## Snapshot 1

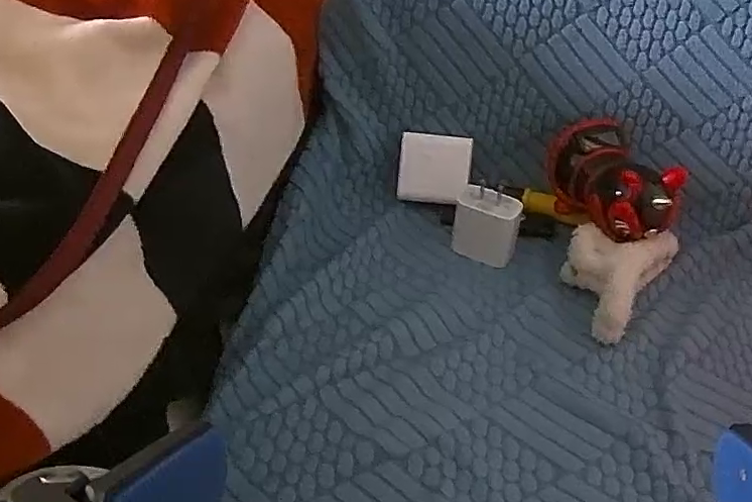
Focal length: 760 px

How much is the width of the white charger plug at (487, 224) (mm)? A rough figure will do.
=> 46 mm.
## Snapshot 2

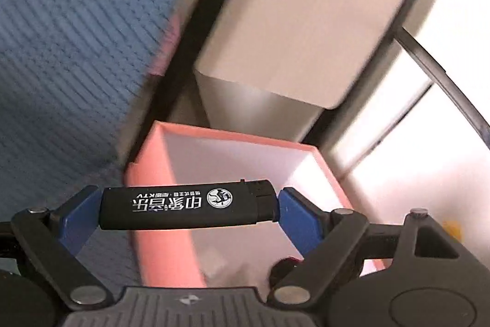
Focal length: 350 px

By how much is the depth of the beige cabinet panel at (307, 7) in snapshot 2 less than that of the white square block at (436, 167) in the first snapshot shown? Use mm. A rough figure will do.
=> 123 mm.
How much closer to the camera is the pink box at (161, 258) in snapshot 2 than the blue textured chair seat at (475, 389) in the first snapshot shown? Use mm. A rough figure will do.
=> 71 mm.
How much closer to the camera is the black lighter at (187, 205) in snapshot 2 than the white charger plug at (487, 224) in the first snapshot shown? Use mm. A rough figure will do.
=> 387 mm.
